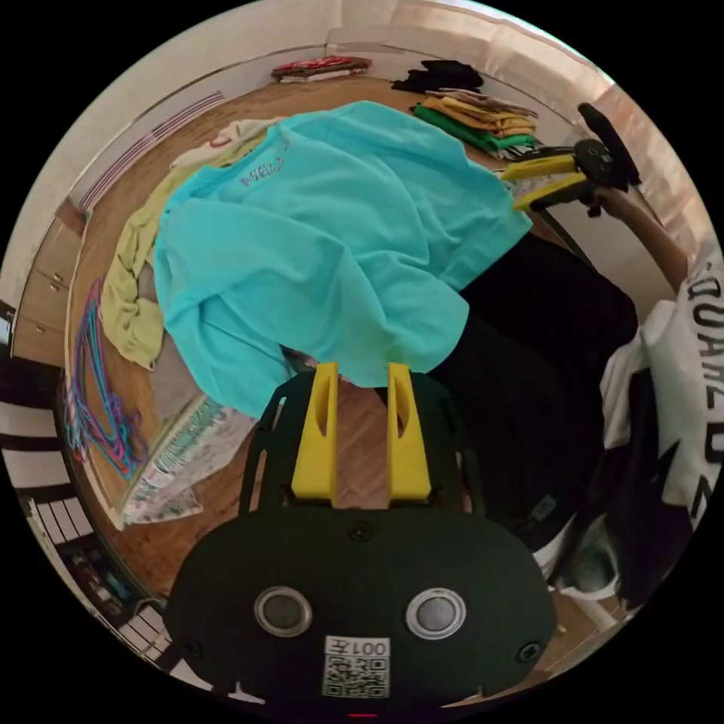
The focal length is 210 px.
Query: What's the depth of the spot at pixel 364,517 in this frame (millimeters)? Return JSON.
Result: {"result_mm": 49}
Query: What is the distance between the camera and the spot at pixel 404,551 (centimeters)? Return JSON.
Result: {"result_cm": 4}
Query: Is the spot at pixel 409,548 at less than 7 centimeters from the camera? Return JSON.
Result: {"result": true}
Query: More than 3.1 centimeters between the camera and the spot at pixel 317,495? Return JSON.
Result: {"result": true}
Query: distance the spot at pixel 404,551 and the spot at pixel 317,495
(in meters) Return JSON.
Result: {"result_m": 0.03}
